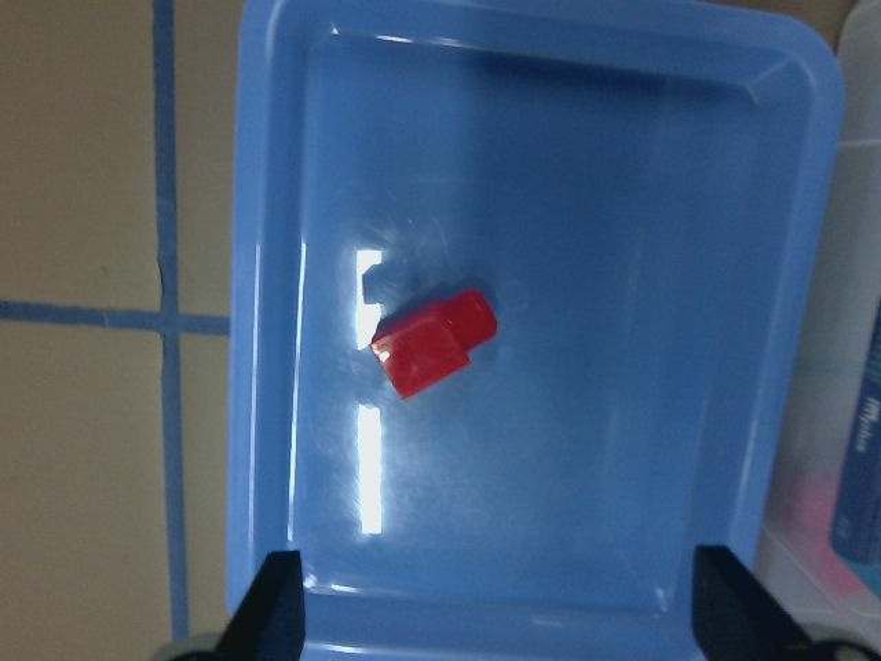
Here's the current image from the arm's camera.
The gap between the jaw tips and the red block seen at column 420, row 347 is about 14.3 cm.
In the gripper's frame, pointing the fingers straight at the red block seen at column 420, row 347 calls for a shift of 2.4 cm left and 3.6 cm up.
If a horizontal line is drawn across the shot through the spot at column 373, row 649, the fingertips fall above it.
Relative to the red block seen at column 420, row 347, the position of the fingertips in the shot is lower.
